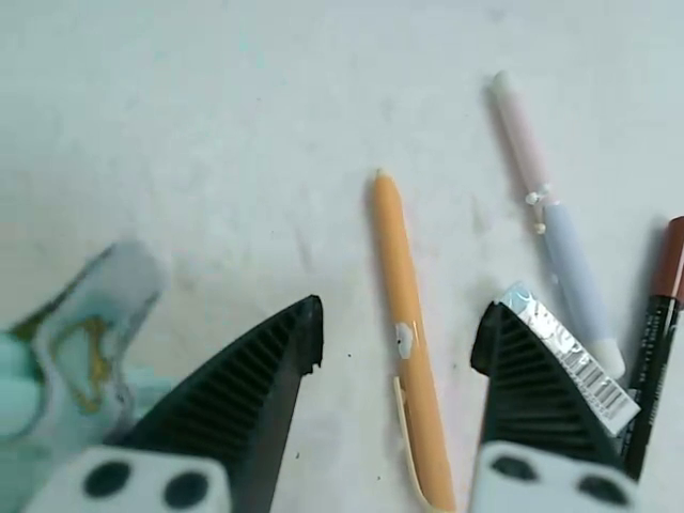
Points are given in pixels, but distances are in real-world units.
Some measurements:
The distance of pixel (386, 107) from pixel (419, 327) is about 11 cm.
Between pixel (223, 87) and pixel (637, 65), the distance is 22 cm.
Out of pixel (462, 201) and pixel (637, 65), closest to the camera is pixel (462, 201).
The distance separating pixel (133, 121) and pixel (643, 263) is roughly 24 cm.
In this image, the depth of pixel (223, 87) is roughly 23 cm.
